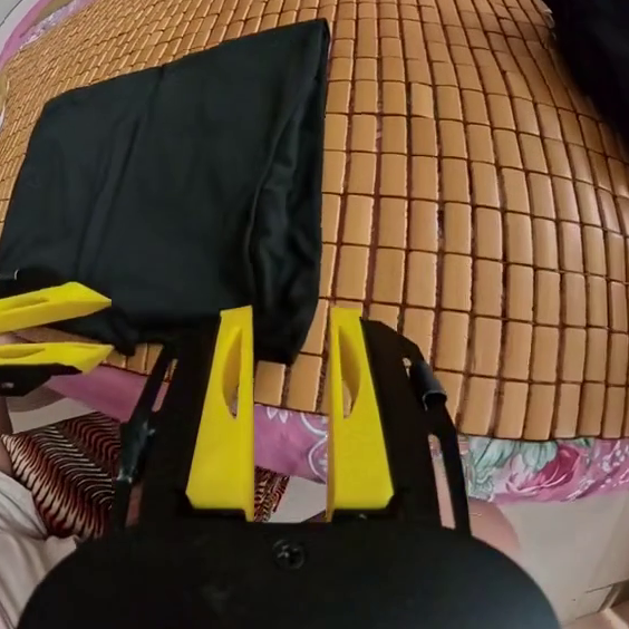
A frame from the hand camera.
Prompt: How far into the scene is point [367, 64], counting from the camera, in inches?
Response: about 10.3 inches

Prompt: what depth is point [408, 283] at
Report lengths in inches.
Response: about 9.0 inches

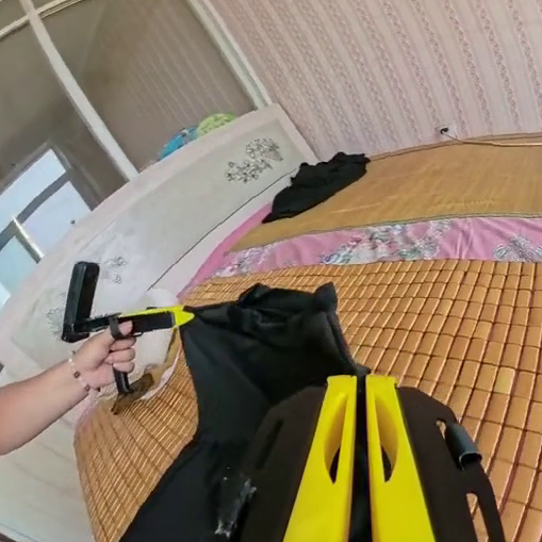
Prompt: How far into the scene is point [212, 171], counting from the camera, in inches?
Response: about 66.6 inches

Prompt: what depth is point [203, 240] at
Report lengths in inches.
Response: about 64.1 inches

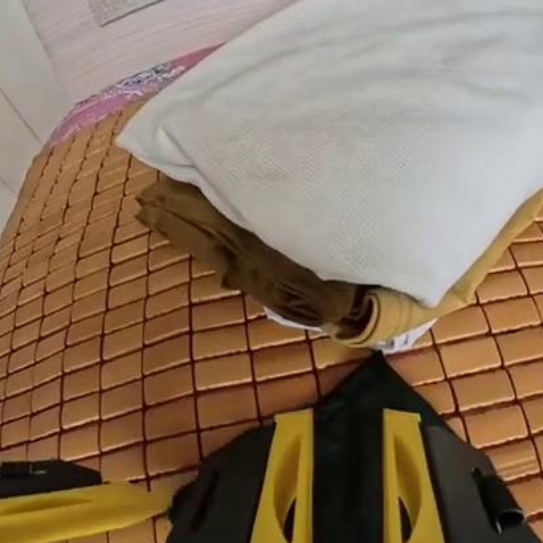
Prompt: How far into the scene is point [315, 254], counting from the camera, in inches?
Response: about 8.1 inches

Prompt: what depth is point [60, 314] at
Report lengths in inches.
Response: about 14.2 inches

